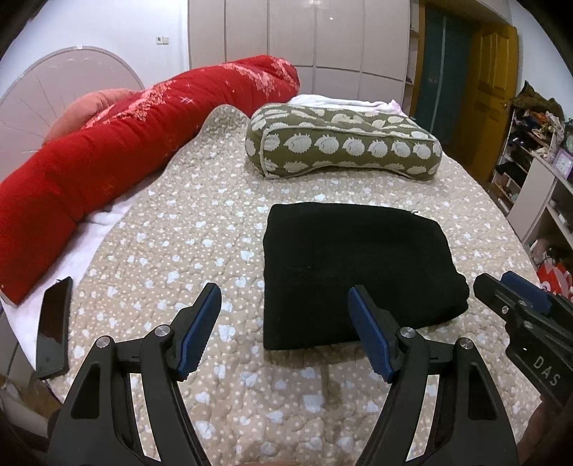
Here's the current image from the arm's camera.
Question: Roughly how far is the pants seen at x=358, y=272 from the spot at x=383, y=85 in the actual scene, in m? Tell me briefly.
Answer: roughly 2.101 m

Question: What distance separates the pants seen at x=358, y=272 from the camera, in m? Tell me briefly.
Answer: 0.185 m or so.

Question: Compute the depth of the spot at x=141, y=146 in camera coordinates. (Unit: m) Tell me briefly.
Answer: It's roughly 0.347 m from the lens.

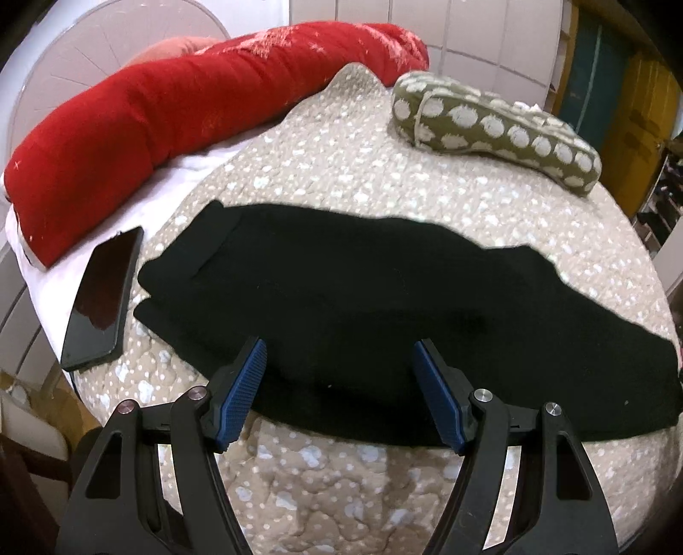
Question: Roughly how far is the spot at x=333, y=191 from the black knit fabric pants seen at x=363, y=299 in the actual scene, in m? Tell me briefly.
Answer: roughly 0.154 m

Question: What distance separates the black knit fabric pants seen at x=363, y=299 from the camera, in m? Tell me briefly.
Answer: 0.144 m or so.

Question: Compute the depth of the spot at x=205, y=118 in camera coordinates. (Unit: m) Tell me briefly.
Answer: It's roughly 0.289 m from the lens.

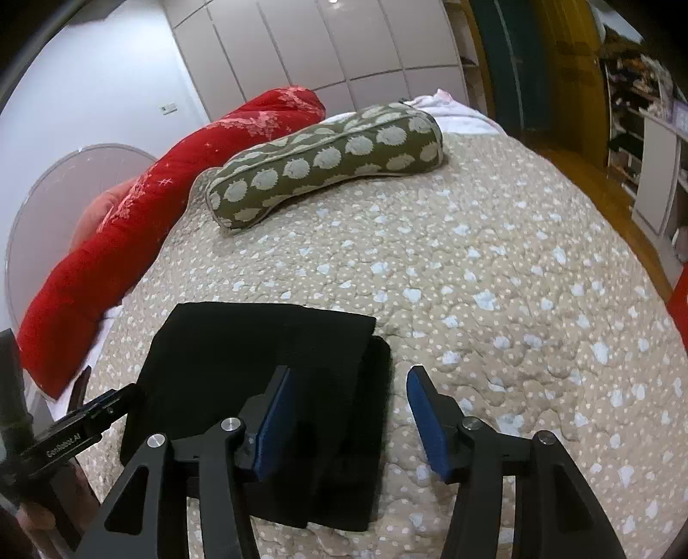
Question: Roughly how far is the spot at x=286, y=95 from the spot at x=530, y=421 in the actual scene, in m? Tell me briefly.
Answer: roughly 1.385 m

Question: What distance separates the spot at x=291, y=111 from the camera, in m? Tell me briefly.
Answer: 0.901 m or so.

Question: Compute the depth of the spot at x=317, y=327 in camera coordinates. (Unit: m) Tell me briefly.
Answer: It's roughly 0.157 m from the lens.

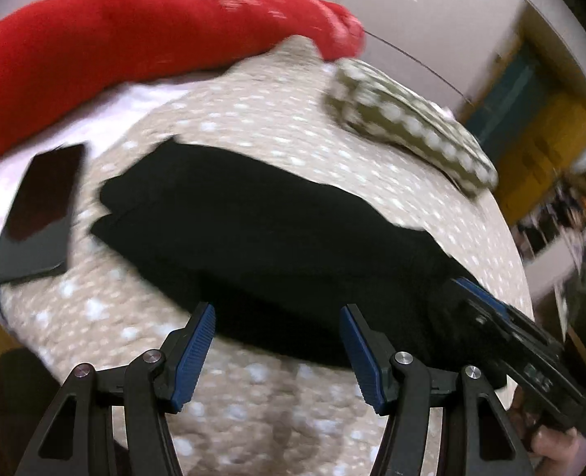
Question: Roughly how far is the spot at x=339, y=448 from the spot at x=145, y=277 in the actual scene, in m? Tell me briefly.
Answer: roughly 0.174 m

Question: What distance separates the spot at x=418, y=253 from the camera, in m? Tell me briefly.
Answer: 0.221 m or so.

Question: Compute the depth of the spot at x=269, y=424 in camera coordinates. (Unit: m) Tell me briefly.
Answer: It's roughly 0.121 m from the lens.

